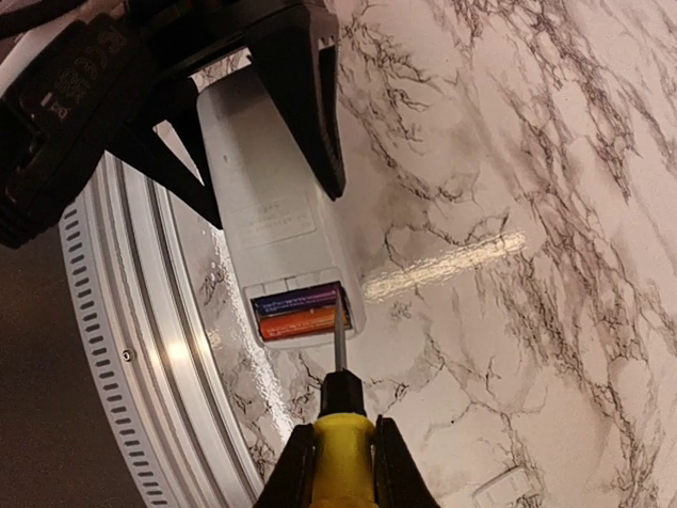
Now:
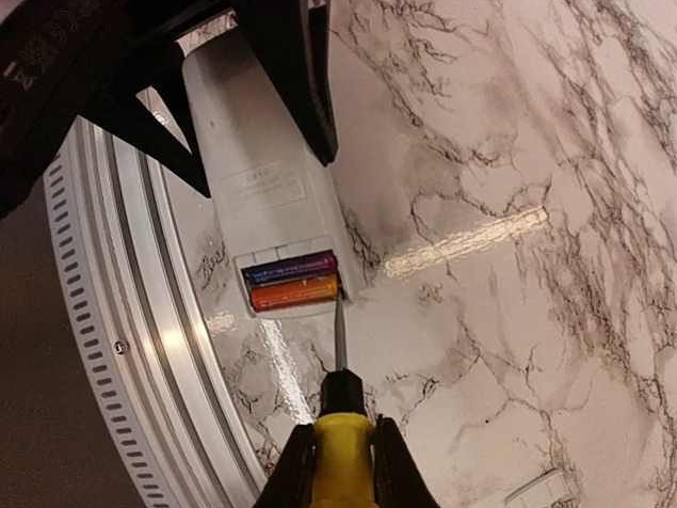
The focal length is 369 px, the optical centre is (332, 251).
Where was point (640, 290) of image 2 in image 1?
[591, 308]
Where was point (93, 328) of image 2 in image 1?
[102, 337]
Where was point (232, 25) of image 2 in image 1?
[236, 67]
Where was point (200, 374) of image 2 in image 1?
[201, 379]
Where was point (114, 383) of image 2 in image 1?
[120, 388]
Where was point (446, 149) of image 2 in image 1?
[416, 188]
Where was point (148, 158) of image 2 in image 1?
[157, 188]
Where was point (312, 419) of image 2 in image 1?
[299, 419]
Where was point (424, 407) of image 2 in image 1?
[397, 408]
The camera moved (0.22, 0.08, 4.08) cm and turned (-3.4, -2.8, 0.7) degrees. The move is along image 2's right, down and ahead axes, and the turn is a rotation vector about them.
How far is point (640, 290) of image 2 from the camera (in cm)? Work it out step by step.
Same point in image 1: (591, 308)
Lens distortion: too large to triangulate
Depth by eye ~ 20.6 cm
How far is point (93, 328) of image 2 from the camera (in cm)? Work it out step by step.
Same point in image 1: (102, 337)
Lens distortion: too large to triangulate
Depth by eye ~ 24.5 cm
